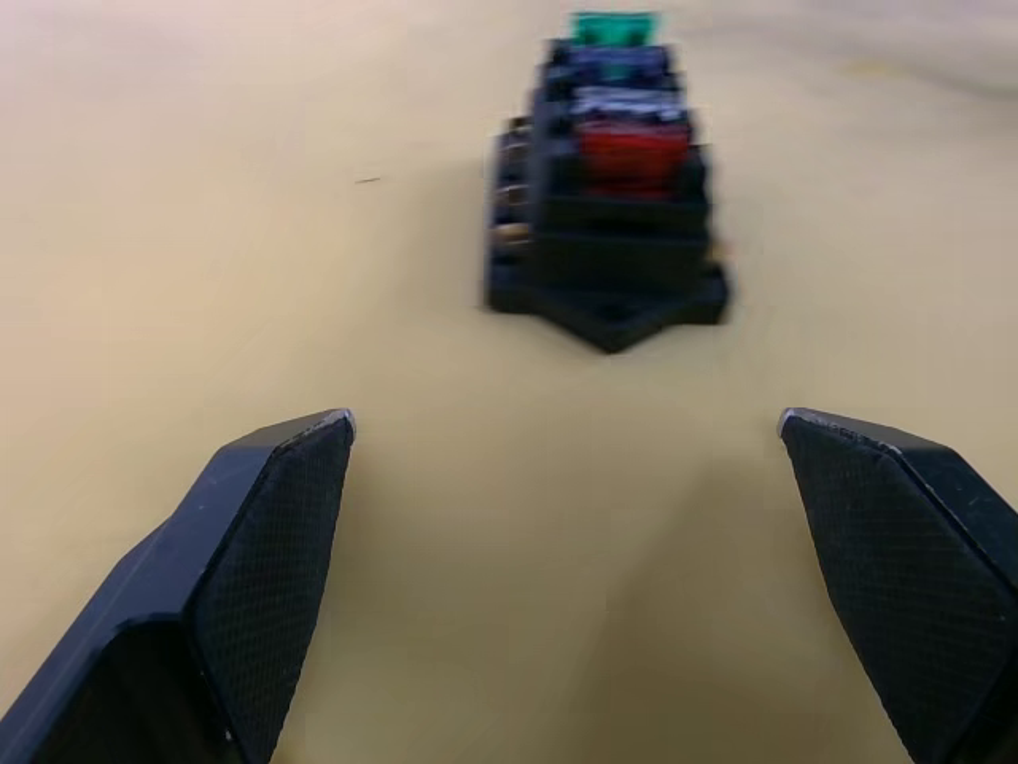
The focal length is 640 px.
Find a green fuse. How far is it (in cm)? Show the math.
Pixel: (616, 31)
Endpoints: (573, 29), (652, 29)
Size in the image = 652 − 573 = 79 px
Real size ≈ 1.8 cm
Distance = focal length × real size / size in the image = 640 × 1.8 / 79 = 14.6 cm
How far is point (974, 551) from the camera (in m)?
0.061
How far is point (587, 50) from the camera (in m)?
0.137
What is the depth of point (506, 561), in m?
0.095
